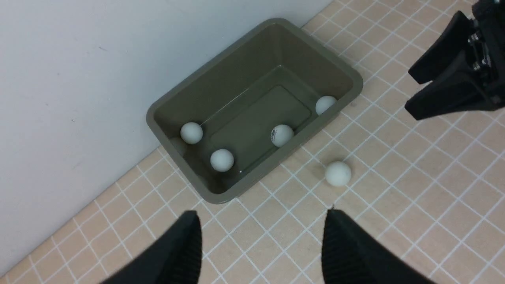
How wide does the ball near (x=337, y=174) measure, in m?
That'd be about 0.04 m.
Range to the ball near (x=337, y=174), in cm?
Its depth is about 54 cm.
